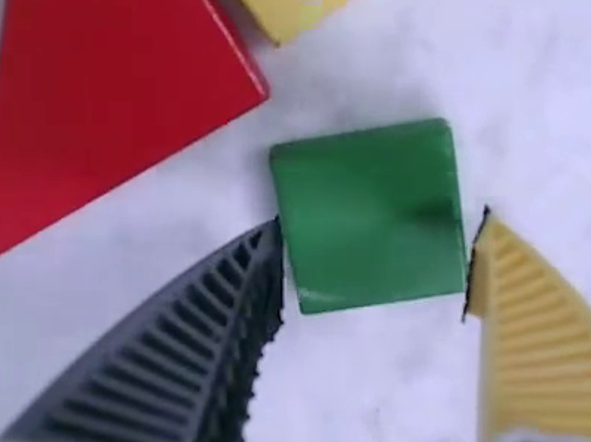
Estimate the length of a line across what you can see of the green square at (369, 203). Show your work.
Actual size ≈ 3.6 cm
Opposite edges: (358, 131), (385, 303)
Size in the image = √((385 - 358)² + (303 - 131)²) = 174 px
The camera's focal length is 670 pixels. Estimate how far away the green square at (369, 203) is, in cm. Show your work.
Depth = focal length · actual size / size in the image = 670 · 3.6 / 174 = 13.9 cm
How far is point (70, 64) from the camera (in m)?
0.12
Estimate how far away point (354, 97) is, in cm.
13.5
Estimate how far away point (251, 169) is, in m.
0.14
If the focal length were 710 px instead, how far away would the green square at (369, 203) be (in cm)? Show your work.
Depth = focal length · actual size / size in the image = 710 · 3.6 / 174 = 14.7 cm
